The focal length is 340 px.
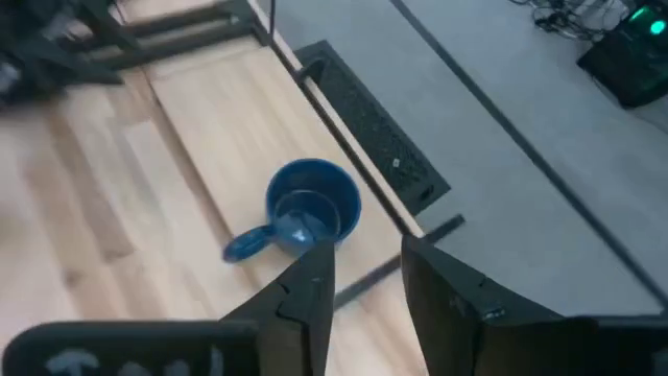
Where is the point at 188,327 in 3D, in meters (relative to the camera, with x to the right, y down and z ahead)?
(-0.015, 0.015, 0.036)

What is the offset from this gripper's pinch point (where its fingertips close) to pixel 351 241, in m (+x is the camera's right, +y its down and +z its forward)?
(0.012, 0.052, 0.349)

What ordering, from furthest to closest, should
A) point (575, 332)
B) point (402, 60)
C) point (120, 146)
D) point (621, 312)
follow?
point (402, 60) → point (621, 312) → point (120, 146) → point (575, 332)

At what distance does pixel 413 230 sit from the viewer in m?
0.513

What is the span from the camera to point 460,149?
1.771 meters

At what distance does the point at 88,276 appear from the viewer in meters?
0.417

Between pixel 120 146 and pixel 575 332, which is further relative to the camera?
pixel 120 146

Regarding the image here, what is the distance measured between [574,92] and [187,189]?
2.507 meters

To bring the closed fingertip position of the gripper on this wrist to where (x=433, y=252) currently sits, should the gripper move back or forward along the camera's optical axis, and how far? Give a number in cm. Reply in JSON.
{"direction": "back", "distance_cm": 1.9}

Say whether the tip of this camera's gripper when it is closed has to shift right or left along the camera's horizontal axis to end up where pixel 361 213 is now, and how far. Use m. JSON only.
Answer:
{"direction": "right", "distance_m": 0.027}

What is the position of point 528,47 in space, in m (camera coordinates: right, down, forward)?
(1.305, -0.955, 2.260)

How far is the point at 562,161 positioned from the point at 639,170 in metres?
0.530

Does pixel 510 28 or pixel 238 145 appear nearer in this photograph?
pixel 238 145

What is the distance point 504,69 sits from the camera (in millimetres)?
2119

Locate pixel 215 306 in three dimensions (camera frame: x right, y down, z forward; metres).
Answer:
(-0.153, 0.150, 0.431)

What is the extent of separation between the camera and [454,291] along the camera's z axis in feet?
0.223

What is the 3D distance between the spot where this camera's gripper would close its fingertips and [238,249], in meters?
0.301

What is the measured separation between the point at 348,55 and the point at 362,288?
1683 mm

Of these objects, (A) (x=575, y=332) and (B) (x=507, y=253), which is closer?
(A) (x=575, y=332)

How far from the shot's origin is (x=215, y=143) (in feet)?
1.565

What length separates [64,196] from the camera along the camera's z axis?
45.0cm

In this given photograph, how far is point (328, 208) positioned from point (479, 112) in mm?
1756

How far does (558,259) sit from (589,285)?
6.90 inches

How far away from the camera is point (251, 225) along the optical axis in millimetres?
441

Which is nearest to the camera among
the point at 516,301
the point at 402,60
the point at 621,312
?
the point at 516,301

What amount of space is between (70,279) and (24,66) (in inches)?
9.68

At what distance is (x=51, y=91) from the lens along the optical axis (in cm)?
50.9
